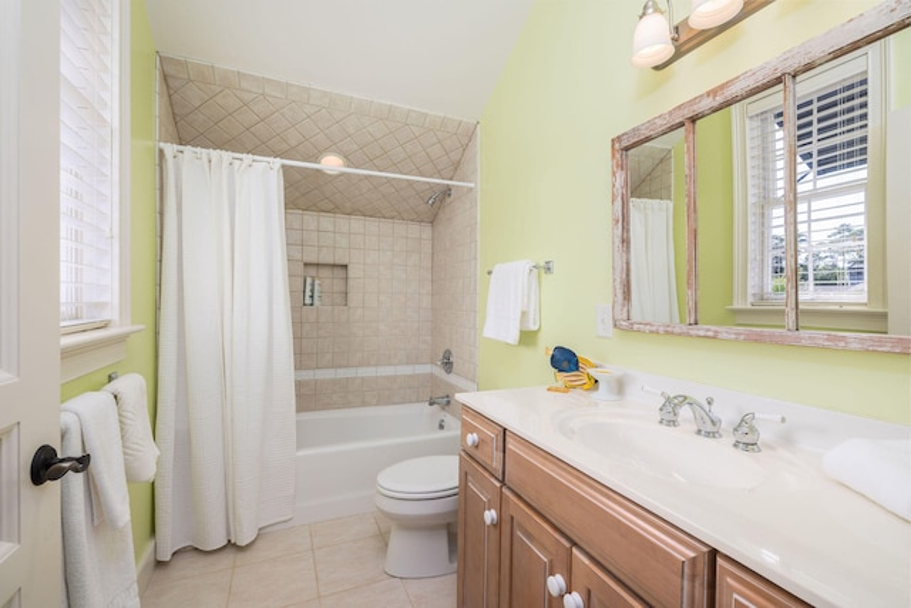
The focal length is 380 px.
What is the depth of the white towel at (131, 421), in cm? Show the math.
Edges: (121, 375), (150, 482)
Physical size ~ 30.9 cm
Size in pixels = sqrt((150 - 121)**2 + (482 - 375)**2) = 111 px
Depth = focal length * physical size / size in pixels = 380 * 30.9 / 111 = 105.8 cm
